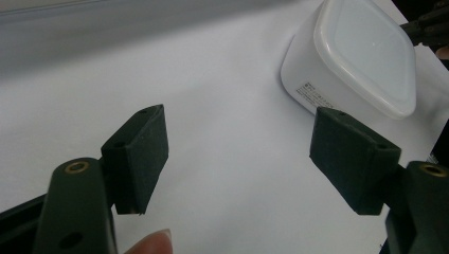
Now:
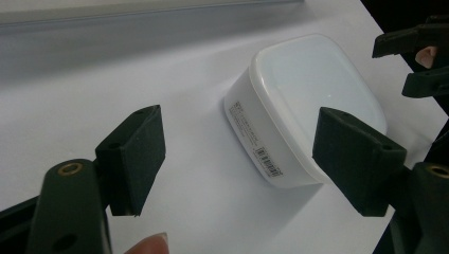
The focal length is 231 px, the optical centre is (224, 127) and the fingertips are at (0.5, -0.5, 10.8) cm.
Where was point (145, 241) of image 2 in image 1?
[148, 239]
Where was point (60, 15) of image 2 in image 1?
[53, 0]
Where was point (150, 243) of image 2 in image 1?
[153, 241]
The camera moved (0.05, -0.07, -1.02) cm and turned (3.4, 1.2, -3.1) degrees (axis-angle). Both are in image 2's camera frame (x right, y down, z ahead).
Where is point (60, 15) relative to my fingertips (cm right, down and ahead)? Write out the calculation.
Match in image 1: (53, 0)
Lens distortion: small
Corrected for the turn = (53, 0) rotated by (-3.4, -1.2, 3.1) degrees = (58, 7)
Parallax in y = 7 - 15 = -8 px, too small to triangulate
Depth ≈ 17.1 cm
Right of the camera ≈ -12.3 cm
Down from the camera ≈ -8.4 cm
From the fingertips = (right, down, depth) - fingertips = (-12.3, -8.4, 17.1) - (0.5, -0.5, 10.8) = (-12.8, -7.9, 6.3) cm
Is that point where the fingertips would close? no
